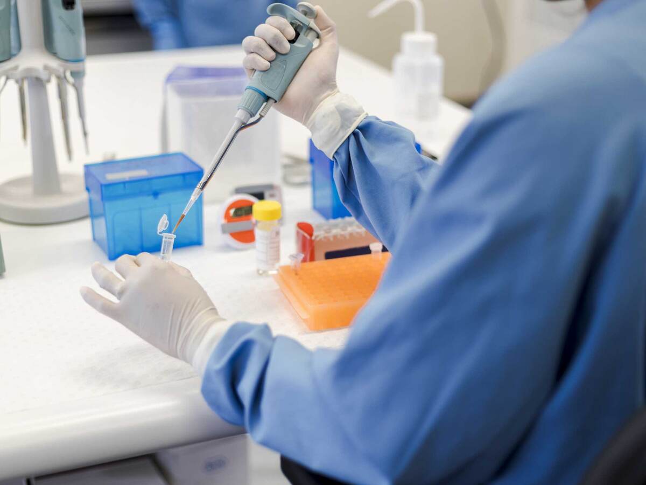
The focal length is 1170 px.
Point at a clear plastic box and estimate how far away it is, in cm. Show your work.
Pixel: (212, 124)
Endpoints: (174, 70), (261, 182)
Size in the image = √((261 - 174)² + (182 - 70)²) = 142 px
Actual size ≈ 17.9 cm
Distance from the camera = focal length · actual size / size in the image = 1170 · 17.9 / 142 = 147.5 cm
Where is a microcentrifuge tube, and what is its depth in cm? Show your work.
Pixel: (165, 238)
Endpoints: (163, 214), (168, 261)
Size in the image = √((168 - 163)² + (261 - 214)²) = 47 px
Actual size ≈ 4.9 cm
Distance from the camera = focal length · actual size / size in the image = 1170 · 4.9 / 47 = 122.0 cm
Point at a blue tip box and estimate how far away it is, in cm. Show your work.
Pixel: (142, 202)
Endpoints: (90, 214), (201, 178)
Size in the image = √((201 - 90)² + (214 - 178)²) = 117 px
Actual size ≈ 13.3 cm
Distance from the camera = focal length · actual size / size in the image = 1170 · 13.3 / 117 = 133.0 cm
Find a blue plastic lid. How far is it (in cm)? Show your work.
Pixel: (141, 177)
Endpoints: (86, 181), (202, 170)
Size in the image = √((202 - 86)² + (181 - 170)²) = 117 px
Actual size ≈ 13.4 cm
Distance from the camera = focal length · actual size / size in the image = 1170 · 13.4 / 117 = 134.0 cm
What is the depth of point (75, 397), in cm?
109.1
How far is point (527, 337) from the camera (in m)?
0.908
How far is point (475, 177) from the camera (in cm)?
91.3
